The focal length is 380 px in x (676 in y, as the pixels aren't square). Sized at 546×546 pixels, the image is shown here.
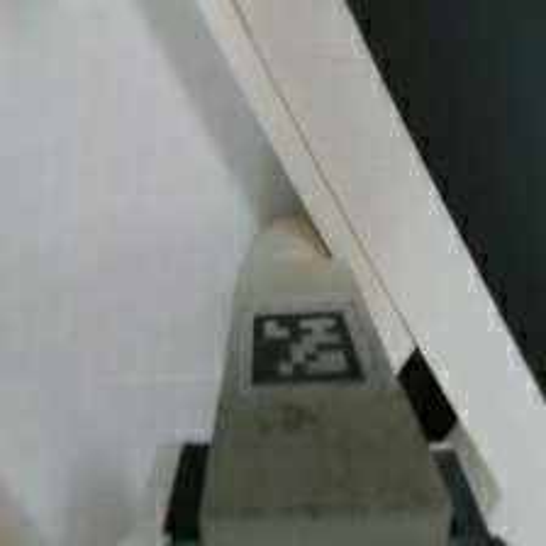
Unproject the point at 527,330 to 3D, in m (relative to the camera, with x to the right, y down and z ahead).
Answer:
(0.094, 0.013, 0.145)

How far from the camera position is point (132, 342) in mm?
141

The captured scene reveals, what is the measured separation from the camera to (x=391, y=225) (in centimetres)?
11.1

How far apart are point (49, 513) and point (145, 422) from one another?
44 mm

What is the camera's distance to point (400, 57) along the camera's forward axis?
0.13 meters

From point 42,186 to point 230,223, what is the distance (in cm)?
6.4

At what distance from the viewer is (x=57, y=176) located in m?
0.13

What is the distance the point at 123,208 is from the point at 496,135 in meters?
0.13

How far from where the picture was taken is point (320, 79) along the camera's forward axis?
104 millimetres

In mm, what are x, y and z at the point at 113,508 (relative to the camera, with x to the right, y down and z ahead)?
(-64, 53, 151)

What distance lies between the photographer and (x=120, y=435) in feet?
0.48

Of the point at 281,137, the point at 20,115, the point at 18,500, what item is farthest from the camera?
the point at 18,500

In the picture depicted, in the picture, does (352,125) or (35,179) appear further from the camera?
(35,179)

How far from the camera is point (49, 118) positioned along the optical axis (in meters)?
0.13

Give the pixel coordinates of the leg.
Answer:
(305, 342)

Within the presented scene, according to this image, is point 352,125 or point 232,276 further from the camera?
point 232,276

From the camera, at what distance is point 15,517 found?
0.15 m

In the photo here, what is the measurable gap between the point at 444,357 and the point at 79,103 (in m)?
0.13
